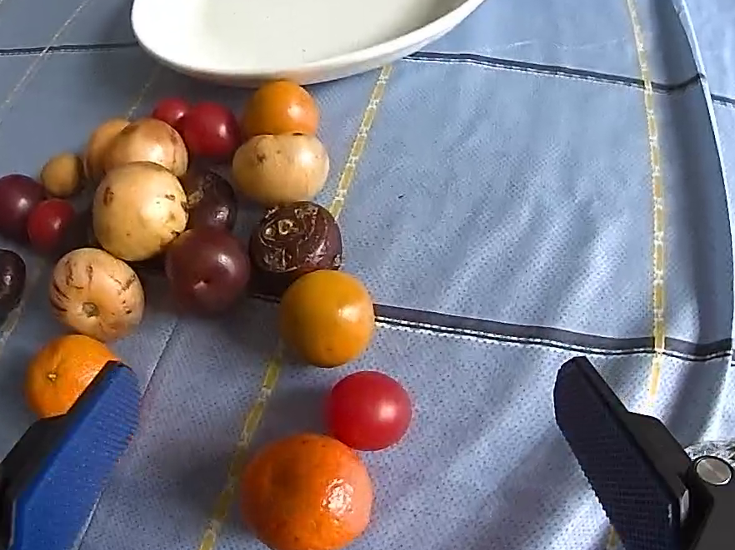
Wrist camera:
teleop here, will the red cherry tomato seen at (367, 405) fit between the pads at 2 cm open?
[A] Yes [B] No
B
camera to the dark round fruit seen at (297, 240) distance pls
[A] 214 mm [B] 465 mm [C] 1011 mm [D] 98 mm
A
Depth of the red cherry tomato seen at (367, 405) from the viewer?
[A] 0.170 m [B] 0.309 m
A
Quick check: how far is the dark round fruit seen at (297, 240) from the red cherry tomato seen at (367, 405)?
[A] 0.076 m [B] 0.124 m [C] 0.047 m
A
